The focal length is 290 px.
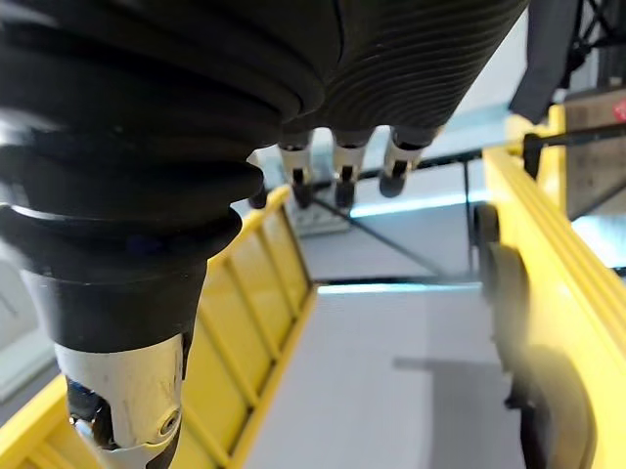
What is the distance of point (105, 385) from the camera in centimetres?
6.1

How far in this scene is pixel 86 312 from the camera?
4.9 centimetres

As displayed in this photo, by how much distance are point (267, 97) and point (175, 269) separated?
3.7 centimetres

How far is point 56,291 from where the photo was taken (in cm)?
4.5

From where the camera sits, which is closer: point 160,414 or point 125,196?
point 125,196

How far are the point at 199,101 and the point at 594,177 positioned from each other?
1.366m

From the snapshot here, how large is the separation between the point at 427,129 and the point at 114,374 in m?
0.119

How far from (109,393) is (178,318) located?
0.023 meters

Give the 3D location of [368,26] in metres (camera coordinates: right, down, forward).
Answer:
(0.011, -0.039, 0.052)

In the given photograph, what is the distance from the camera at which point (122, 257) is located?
48 millimetres

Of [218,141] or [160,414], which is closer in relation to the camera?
[218,141]

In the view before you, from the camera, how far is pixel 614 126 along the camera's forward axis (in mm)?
653

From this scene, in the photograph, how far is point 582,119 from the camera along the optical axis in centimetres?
95.9

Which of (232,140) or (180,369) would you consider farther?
(180,369)

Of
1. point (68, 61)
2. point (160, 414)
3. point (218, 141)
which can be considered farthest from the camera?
point (160, 414)

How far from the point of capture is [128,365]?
0.193ft

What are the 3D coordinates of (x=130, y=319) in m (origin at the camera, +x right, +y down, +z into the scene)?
(-0.032, 0.013, 0.054)

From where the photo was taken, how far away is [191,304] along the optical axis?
0.066 meters

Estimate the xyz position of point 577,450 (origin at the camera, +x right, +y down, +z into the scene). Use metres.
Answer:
(0.233, 0.176, 0.245)

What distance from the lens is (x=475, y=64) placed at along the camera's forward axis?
0.253 feet

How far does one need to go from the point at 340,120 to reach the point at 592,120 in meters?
1.320

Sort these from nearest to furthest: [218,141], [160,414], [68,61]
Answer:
1. [68,61]
2. [218,141]
3. [160,414]

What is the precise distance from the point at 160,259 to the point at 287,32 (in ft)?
0.138
